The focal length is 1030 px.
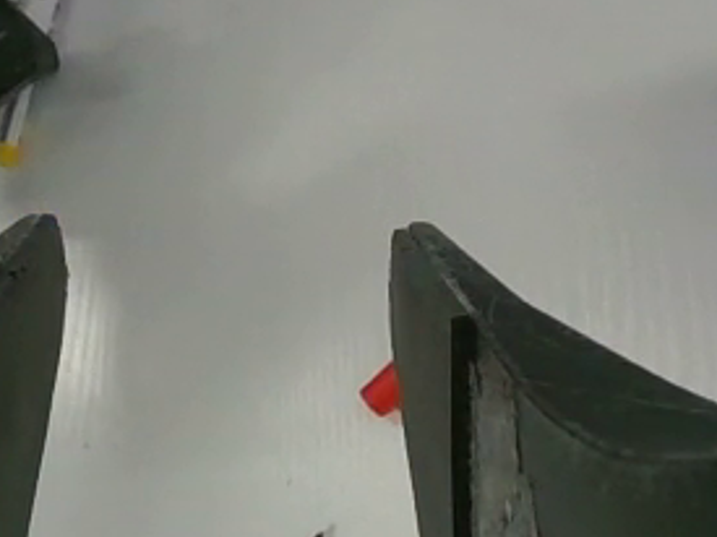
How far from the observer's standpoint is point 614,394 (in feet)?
0.281

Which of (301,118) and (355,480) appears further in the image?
(301,118)

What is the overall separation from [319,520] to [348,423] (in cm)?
3.0

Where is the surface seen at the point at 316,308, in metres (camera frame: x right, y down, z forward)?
(-0.015, 0.013, 0.352)

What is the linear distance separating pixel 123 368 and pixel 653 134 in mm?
197

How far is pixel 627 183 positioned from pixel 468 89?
0.064 meters

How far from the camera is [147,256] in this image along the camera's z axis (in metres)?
0.379

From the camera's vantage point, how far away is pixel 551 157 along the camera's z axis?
1.113ft

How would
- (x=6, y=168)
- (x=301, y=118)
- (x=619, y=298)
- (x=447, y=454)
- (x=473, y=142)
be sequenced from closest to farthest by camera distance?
1. (x=447, y=454)
2. (x=619, y=298)
3. (x=473, y=142)
4. (x=301, y=118)
5. (x=6, y=168)

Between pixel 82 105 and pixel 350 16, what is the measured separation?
0.389ft

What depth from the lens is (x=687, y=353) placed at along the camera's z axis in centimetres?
31.0

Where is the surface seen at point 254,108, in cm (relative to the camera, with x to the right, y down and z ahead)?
(-4.0, -6.1, 38.3)

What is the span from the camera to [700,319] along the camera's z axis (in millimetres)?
311

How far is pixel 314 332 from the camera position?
13.74 inches

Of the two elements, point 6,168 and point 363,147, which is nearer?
point 363,147

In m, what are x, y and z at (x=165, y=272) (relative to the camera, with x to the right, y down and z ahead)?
(-0.071, 0.001, 0.375)

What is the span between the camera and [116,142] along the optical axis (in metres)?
0.400

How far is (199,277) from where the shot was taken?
0.370 metres

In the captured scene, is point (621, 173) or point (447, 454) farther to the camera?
point (621, 173)

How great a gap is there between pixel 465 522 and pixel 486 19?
285 millimetres

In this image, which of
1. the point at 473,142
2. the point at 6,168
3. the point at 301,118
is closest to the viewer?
the point at 473,142

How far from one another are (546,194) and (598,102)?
1.38 inches

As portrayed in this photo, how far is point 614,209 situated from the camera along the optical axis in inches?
12.91
